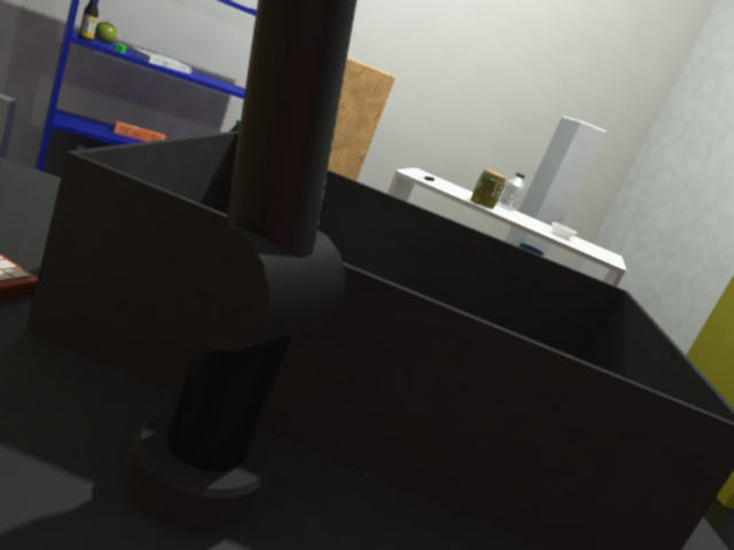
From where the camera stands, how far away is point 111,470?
451 mm

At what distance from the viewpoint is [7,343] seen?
21.37 inches

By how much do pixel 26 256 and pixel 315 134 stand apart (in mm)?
475

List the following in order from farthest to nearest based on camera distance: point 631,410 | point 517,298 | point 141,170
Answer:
point 517,298
point 141,170
point 631,410

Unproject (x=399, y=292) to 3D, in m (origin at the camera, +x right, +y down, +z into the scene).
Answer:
(0.026, 0.014, 0.513)

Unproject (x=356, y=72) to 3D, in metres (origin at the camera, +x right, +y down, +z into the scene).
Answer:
(-0.037, -0.681, 2.135)

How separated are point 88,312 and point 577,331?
646mm

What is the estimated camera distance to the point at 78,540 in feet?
1.271

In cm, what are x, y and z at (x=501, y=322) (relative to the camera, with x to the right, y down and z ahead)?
(19.4, 6.9, 91.5)

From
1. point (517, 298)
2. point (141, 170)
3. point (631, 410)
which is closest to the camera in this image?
point (631, 410)

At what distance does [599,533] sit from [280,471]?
0.278 m

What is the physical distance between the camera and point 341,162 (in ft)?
7.317

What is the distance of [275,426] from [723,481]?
0.374 m

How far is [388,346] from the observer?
52.6 cm

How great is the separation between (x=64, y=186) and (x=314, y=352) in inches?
9.85

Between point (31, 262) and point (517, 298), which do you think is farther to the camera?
point (517, 298)

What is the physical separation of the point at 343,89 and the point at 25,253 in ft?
5.238

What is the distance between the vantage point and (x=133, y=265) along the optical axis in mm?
539

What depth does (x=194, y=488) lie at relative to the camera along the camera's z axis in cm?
41.6

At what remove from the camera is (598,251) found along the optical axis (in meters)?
2.017

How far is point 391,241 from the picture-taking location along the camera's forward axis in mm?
906

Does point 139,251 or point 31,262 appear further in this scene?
point 31,262
